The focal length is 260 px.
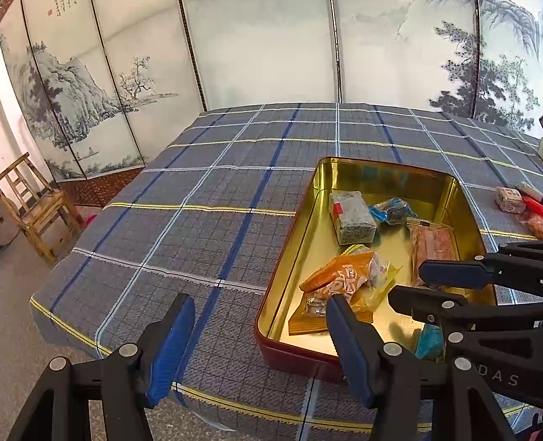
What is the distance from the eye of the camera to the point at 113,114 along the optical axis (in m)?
1.042

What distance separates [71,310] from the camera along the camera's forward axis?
22.3 cm

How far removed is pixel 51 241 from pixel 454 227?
214.2cm

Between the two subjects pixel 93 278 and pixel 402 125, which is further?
pixel 402 125

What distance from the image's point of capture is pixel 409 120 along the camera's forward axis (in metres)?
0.537

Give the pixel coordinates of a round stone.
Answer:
(0, 222)

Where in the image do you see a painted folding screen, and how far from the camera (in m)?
(263, 43), 0.704 m

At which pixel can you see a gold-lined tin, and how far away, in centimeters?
[322, 166], 30.4 centimeters

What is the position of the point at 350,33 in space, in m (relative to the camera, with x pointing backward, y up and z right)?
(-0.625, 0.582, 0.251)

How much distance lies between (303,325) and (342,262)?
2.27 inches

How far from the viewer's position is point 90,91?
946 millimetres

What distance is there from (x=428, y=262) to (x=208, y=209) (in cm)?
26.8

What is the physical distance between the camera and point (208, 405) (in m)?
0.158

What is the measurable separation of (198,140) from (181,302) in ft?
1.673

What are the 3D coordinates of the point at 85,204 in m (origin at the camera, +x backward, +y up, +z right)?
(-1.512, 0.134, -1.328)

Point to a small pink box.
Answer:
(510, 201)

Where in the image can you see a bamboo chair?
(38, 207)

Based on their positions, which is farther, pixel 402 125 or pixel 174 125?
pixel 174 125

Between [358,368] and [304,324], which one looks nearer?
[358,368]

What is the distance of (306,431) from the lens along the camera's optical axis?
14.0cm

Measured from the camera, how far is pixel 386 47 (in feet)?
2.038

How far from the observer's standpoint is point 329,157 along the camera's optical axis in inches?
11.89
